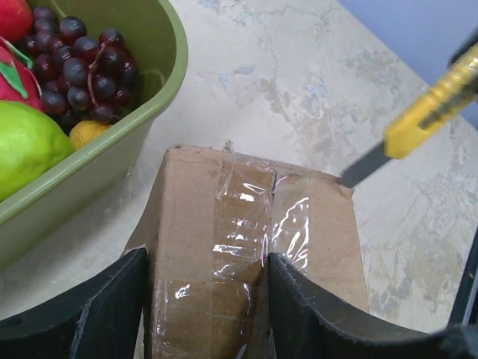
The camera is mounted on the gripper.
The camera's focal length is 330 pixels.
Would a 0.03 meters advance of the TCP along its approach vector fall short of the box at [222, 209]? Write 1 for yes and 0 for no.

0

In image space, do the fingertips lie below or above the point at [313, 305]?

above

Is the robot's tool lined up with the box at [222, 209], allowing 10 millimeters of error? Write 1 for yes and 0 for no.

0

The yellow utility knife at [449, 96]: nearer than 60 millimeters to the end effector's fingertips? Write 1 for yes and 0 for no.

0

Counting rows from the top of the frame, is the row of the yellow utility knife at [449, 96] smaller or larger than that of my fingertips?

smaller

